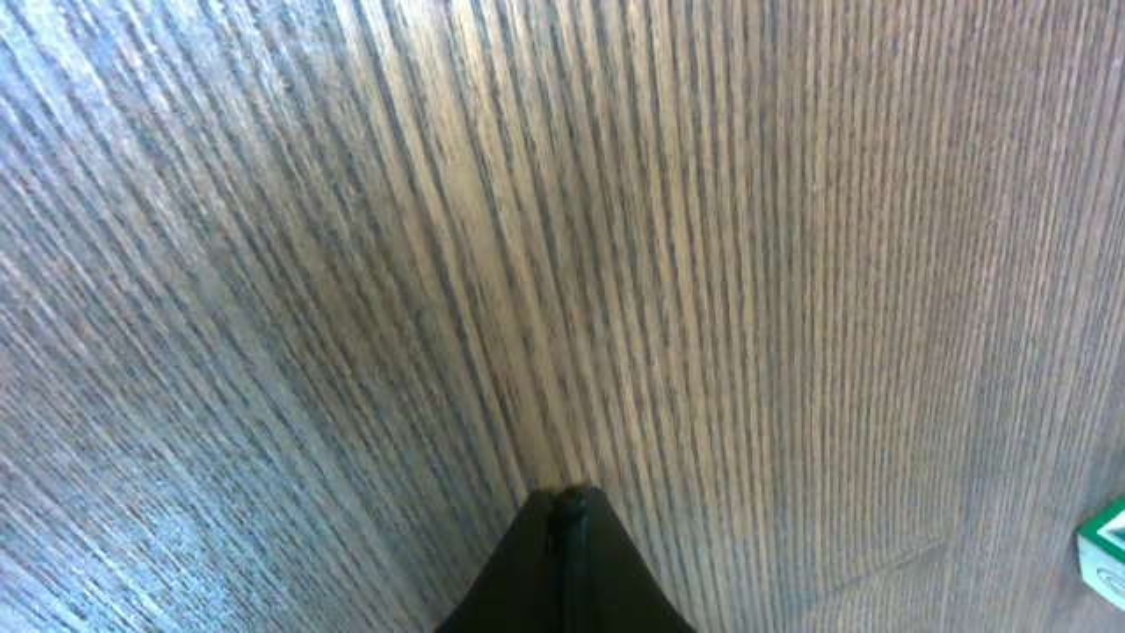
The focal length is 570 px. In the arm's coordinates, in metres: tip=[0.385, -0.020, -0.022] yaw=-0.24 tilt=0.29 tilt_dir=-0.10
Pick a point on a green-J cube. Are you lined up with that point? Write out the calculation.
Green-J cube: pixel (1095, 570)
Spot straight below the gripper: (555, 508)
Gap right in the image ~ 0.167 m
Gap up in the image ~ -0.065 m
Image right, in the arm's axes = (cos(yaw), sin(yaw)) = (cos(-0.24), sin(-0.24)) = (0.971, -0.238)
Image up, in the arm's axes = (-sin(yaw), cos(yaw)) = (0.238, 0.971)
Move = gap right * image right + gap up * image up = 0.167 * (0.971, -0.238) + (-0.065) * (0.238, 0.971) = (0.147, -0.103) m
Goal = tip + move = (0.385, -0.020) + (0.147, -0.103) = (0.532, -0.123) m
Distance to move = sqrt(0.147**2 + (-0.103)**2) = 0.179 m
Lined up (within 0.02 m)? 0.179 >= 0.02, so no
